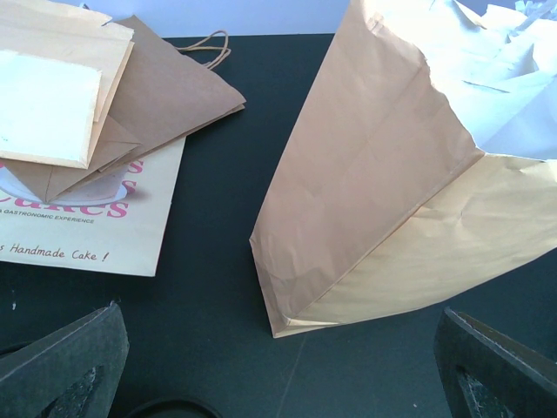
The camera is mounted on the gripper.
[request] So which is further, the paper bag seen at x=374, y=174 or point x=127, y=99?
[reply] point x=127, y=99
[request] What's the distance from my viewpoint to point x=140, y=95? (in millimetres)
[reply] 445
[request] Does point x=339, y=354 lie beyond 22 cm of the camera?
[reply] Yes.
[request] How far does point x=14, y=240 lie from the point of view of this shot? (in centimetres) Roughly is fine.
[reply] 29
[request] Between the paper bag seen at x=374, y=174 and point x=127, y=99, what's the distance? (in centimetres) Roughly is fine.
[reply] 38
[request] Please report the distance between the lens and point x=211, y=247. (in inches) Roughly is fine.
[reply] 15
